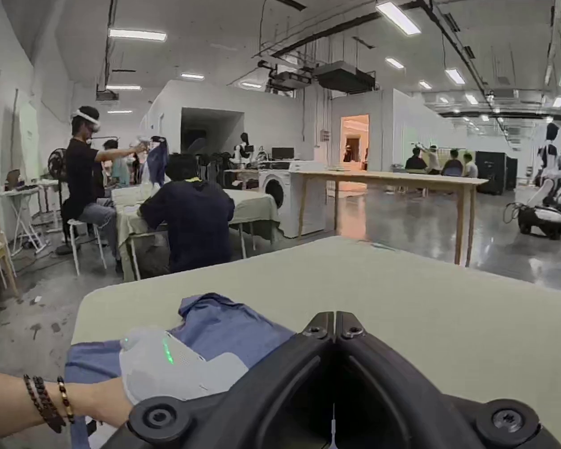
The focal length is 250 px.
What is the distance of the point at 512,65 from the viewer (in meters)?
4.708

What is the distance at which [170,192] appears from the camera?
131.0 cm

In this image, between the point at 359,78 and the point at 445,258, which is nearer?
the point at 445,258

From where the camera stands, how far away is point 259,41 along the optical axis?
6.644 meters

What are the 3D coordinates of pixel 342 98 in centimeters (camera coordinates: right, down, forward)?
(186.2, -405.9, 727.5)

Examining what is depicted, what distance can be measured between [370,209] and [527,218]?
2.868 meters

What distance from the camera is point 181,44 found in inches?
267.66

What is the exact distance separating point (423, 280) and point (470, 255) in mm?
1632

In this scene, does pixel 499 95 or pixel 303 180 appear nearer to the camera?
pixel 303 180

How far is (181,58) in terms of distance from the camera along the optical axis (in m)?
7.671

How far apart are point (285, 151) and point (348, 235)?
528.7 centimetres

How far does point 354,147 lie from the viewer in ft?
25.141

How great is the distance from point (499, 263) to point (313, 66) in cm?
746.4

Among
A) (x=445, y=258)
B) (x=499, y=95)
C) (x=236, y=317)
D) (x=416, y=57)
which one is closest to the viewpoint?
(x=236, y=317)

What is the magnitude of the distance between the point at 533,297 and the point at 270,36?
8.752 m

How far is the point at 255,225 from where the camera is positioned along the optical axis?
213.8 centimetres

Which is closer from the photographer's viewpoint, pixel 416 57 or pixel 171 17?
pixel 171 17

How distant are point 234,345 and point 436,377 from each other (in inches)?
15.51

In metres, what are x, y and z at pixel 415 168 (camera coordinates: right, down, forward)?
(3.231, -1.351, 5.428)

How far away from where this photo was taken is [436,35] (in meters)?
4.932

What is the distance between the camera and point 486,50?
473.9 centimetres

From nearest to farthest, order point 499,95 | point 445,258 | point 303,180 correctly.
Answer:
point 445,258 → point 303,180 → point 499,95

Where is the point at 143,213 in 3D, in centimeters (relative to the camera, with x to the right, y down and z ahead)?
(-80.9, -5.1, 137.0)
